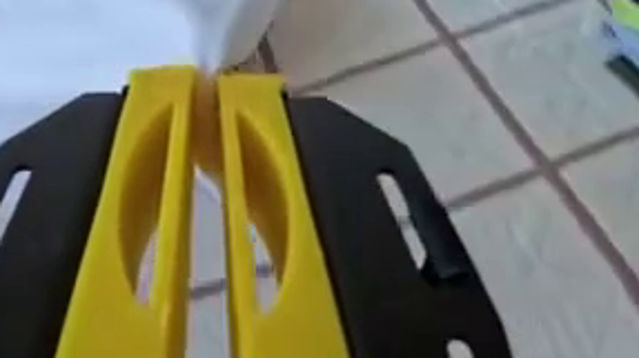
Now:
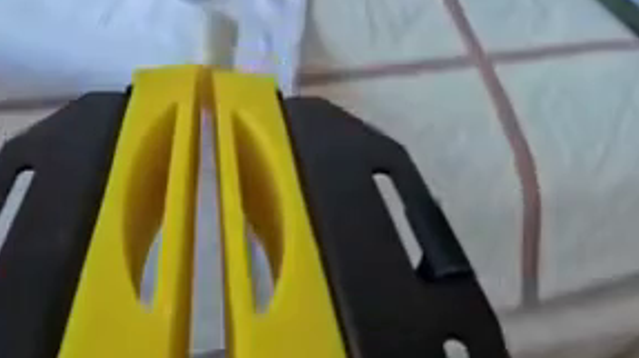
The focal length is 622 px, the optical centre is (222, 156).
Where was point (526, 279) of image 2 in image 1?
out of view
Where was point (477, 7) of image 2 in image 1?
out of view
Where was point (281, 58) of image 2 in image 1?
out of view
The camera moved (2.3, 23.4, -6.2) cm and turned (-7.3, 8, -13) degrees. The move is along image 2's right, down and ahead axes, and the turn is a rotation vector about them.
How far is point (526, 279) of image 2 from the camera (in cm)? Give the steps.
Same point in image 1: out of view, so can't triangulate
Depth by eye ≈ 40.2 cm
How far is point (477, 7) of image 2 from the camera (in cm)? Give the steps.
Same point in image 1: out of view, so can't triangulate
Depth by eye ≈ 50.0 cm
